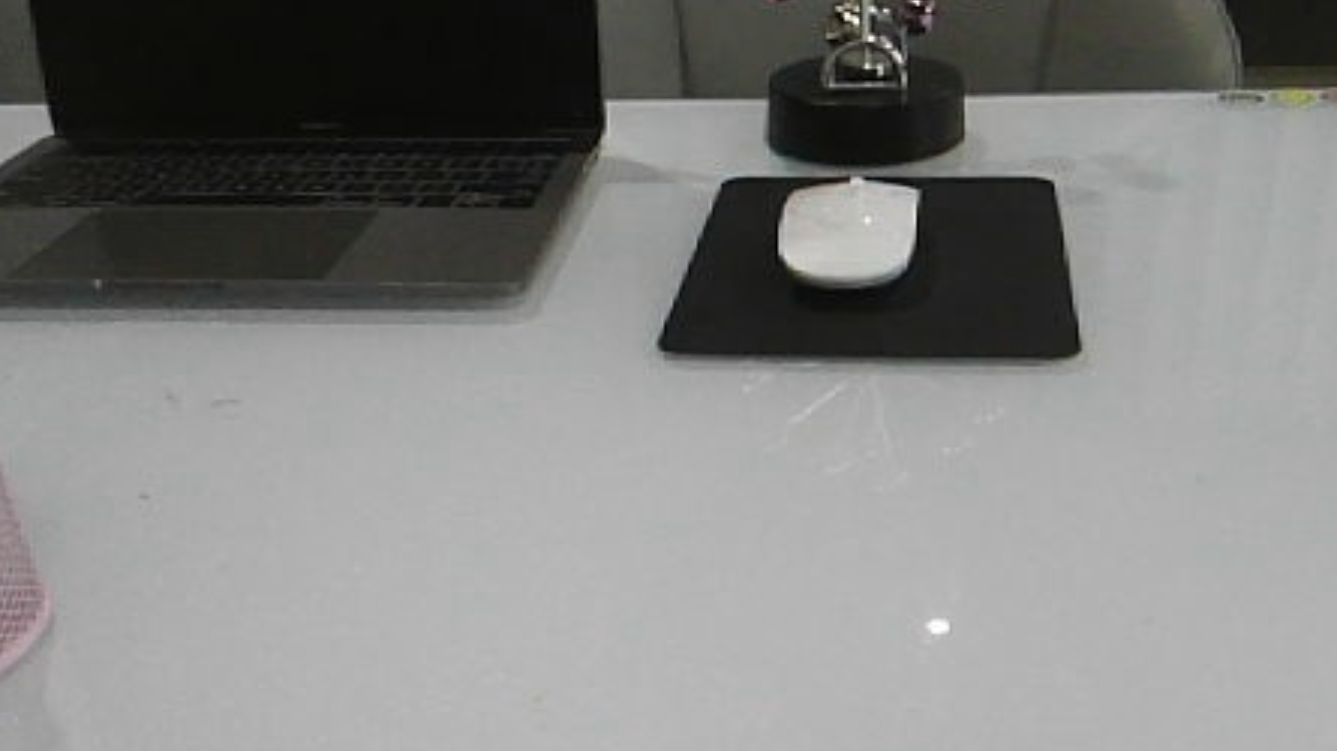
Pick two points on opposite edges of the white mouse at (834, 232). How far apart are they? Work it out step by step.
True span ~ 5.7 cm
Endpoints: (779, 232), (914, 232)
Span in the image = 914 - 779 = 135 px
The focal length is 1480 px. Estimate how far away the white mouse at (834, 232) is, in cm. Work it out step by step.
Distance = focal length * true span / span in the image = 1480 * 5.7 / 135 = 62.5 cm
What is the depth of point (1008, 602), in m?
0.427
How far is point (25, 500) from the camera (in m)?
0.491
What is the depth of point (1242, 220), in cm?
67.8
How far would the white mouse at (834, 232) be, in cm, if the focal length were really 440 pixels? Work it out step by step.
Distance = focal length * true span / span in the image = 440 * 5.7 / 135 = 18.6 cm
